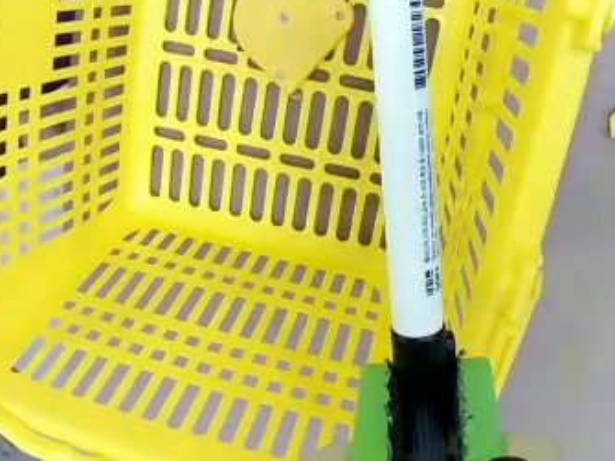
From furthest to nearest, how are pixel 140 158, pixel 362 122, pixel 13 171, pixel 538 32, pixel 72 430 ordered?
pixel 140 158 → pixel 362 122 → pixel 13 171 → pixel 72 430 → pixel 538 32

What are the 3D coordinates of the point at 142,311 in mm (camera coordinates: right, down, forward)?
(-89, 43, 348)

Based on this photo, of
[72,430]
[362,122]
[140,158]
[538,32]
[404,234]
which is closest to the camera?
[404,234]

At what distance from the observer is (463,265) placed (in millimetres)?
251

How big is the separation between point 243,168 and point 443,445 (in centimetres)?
28.9

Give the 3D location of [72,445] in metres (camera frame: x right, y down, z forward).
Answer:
(-0.106, 0.095, 0.275)

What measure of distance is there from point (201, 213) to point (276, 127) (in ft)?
0.252

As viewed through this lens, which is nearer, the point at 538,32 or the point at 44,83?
the point at 538,32

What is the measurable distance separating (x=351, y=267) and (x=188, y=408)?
0.148m

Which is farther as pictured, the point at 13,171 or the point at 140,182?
the point at 140,182

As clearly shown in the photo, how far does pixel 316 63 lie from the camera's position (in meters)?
0.350

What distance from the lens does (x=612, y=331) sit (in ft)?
1.307

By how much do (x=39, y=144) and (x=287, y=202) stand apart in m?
0.153

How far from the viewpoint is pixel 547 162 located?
188 mm

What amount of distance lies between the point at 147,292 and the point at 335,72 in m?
0.162

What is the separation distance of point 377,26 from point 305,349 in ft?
0.809

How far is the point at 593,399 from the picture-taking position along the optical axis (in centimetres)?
41.9

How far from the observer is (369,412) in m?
0.127

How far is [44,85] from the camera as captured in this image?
0.323m

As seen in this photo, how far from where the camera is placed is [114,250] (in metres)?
0.390

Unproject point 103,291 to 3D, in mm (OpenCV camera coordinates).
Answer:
(-114, 34, 358)

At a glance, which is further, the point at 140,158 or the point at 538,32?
the point at 140,158

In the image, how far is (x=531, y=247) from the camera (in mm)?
195
